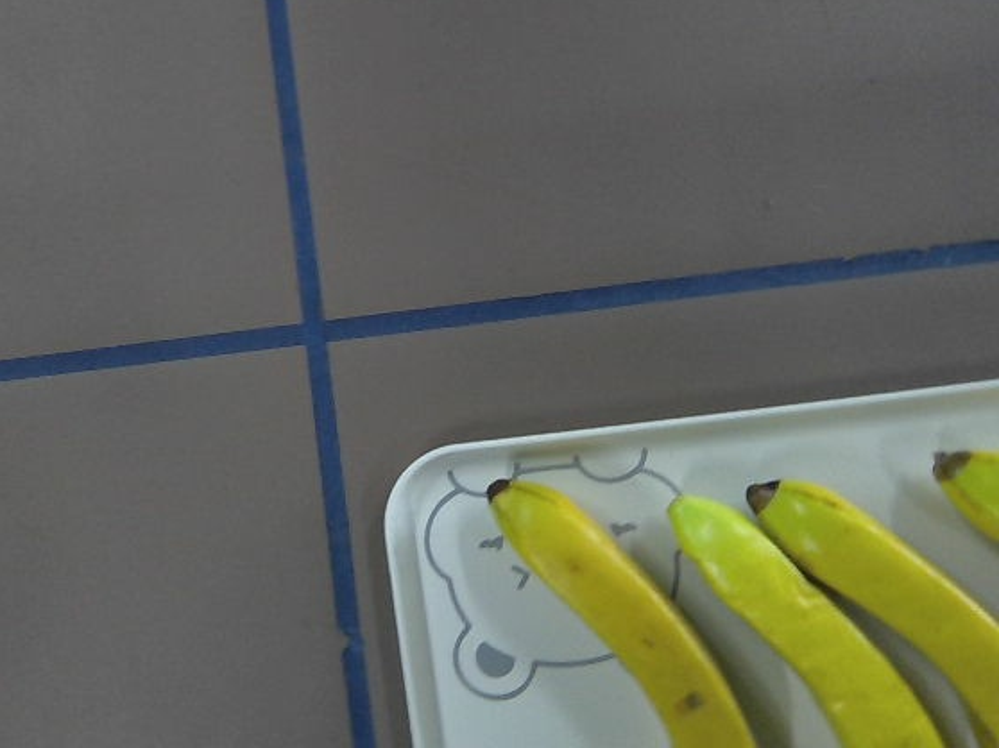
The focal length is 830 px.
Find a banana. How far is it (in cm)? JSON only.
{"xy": [572, 552], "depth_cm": 32.5}
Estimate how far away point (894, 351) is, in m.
0.35
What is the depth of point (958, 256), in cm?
35.6
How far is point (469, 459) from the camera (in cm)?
36.2
